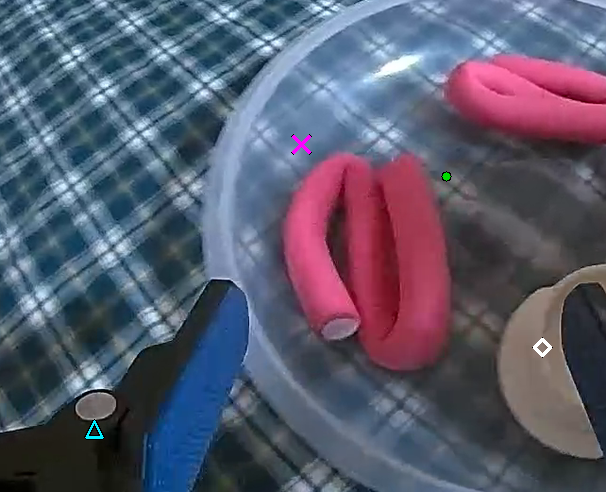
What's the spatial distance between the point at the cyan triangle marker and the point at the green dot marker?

17.5 centimeters

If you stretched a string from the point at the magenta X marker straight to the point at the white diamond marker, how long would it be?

12.1 centimeters

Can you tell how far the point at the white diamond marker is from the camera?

15.6 centimeters

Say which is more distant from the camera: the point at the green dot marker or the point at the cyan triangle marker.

The point at the green dot marker

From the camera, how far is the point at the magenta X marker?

22.7 centimeters

